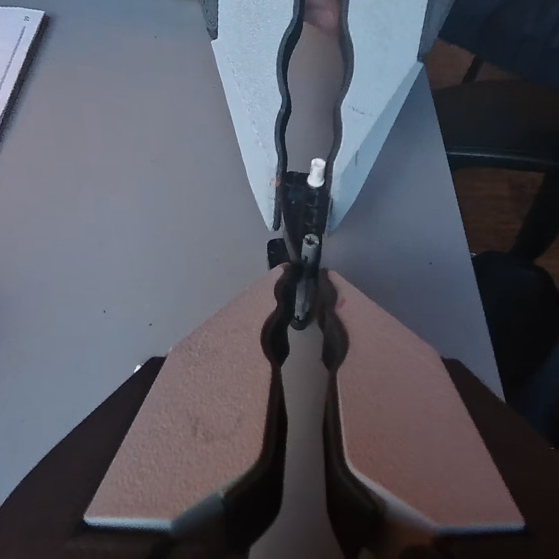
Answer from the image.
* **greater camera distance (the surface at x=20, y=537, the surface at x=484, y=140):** the surface at x=484, y=140
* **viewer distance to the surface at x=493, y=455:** 2.8 inches
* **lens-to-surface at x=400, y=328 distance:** 4.0 inches
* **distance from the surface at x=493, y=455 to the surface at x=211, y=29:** 5.7 inches
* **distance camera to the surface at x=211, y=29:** 5.9 inches
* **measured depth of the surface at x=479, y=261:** 15.9 inches
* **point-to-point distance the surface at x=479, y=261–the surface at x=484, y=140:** 4.5 inches
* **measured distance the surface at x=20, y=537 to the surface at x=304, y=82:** 9.6 inches
